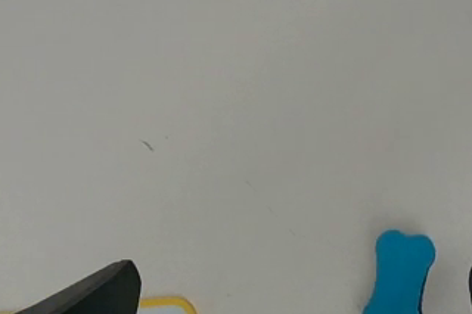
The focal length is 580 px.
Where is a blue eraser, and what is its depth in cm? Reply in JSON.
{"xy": [391, 313], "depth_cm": 39.1}
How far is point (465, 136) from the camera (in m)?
0.412
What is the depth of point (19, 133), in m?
0.515
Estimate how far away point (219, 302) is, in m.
0.440
